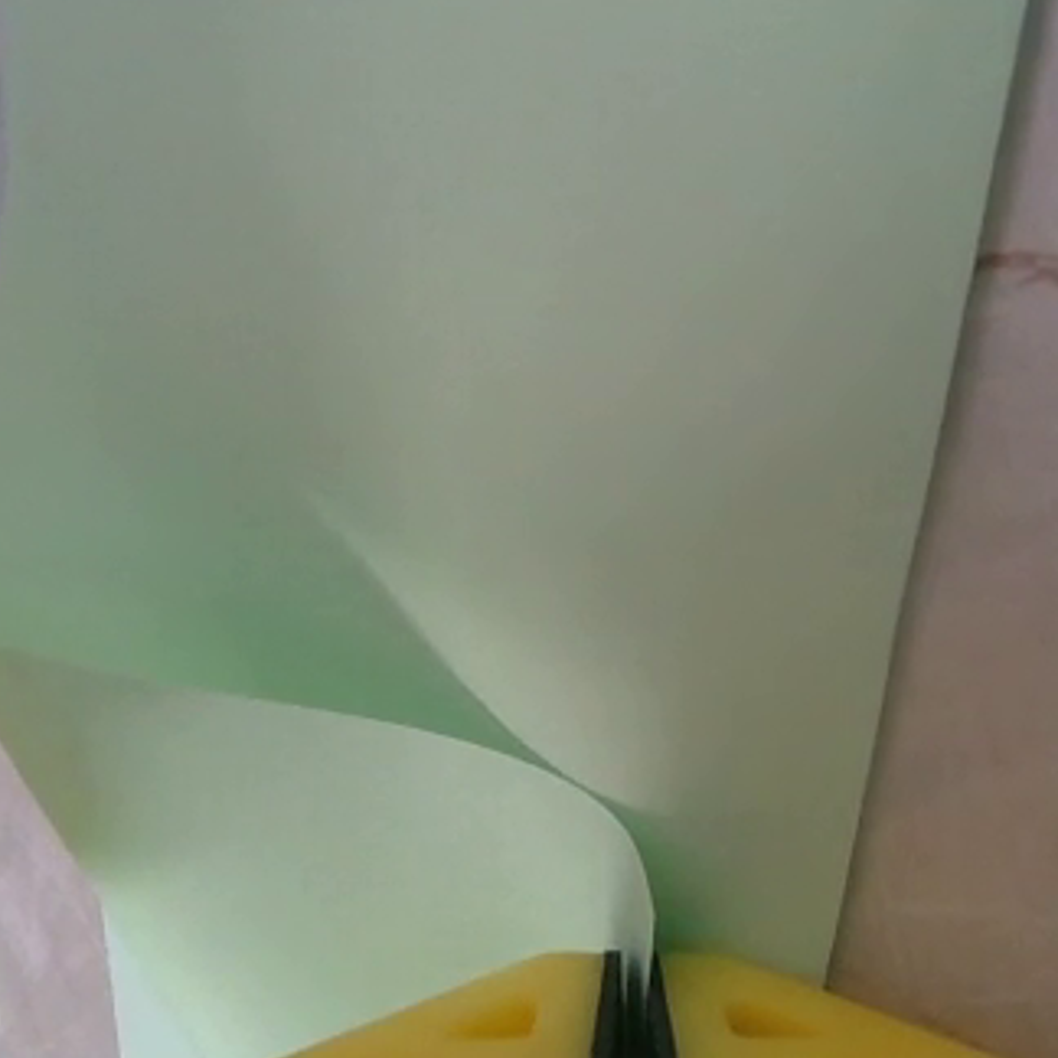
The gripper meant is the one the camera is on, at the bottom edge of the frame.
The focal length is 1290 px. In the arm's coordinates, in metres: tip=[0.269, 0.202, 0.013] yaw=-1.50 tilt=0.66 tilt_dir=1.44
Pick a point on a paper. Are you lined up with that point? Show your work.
Paper: at (413, 520)
Spot straight below the gripper: (667, 985)
Error right in the picture ≈ -0.022 m
Error up in the picture ≈ 0.033 m
Picture right, in the arm's axes = (cos(yaw), sin(yaw)) = (cos(-1.50), sin(-1.50)) = (0.071, -0.997)
Picture up, in the arm's axes = (-sin(yaw), cos(yaw)) = (0.997, 0.071)
Move = error right * picture right + error up * picture up = -0.022 * (0.071, -0.997) + 0.033 * (0.997, 0.071) = (0.031, 0.024) m
Target = tip + move = (0.269, 0.202) + (0.031, 0.024) = (0.300, 0.226) m
Length of the move = sqrt(0.031^2 + 0.024^2) = 0.039 m
Lined up (within 0.02 m)? 0.039 >= 0.02, so no
